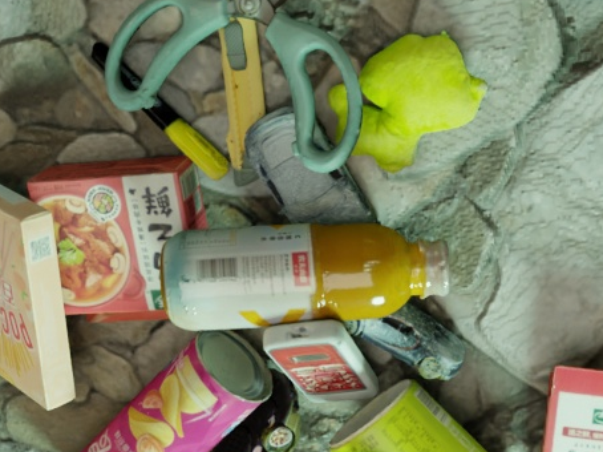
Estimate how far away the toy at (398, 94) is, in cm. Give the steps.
Endpoints: (337, 133), (457, 45)
Real span ≈ 9.7 cm
Apparent span = √((457 - 337)² + (133 - 45)²) = 149 px
Focal length ≈ 1220 px
Depth = focal length · real span / apparent span = 1220 · 9.7 / 149 = 79.4 cm
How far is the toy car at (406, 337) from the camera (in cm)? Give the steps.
Endpoints: (347, 321), (446, 380)
Real span ≈ 8.2 cm
Apparent span = √((446 - 347)² + (380 - 321)²) = 115 px
Depth = focal length · real span / apparent span = 1220 · 8.2 / 115 = 87.0 cm
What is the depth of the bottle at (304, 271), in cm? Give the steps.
Endpoints: (162, 284), (448, 264)
Real span ≈ 19.1 cm
Apparent span = √((448 - 162)² + (284 - 264)²) = 287 px
Depth = focal length · real span / apparent span = 1220 · 19.1 / 287 = 81.2 cm
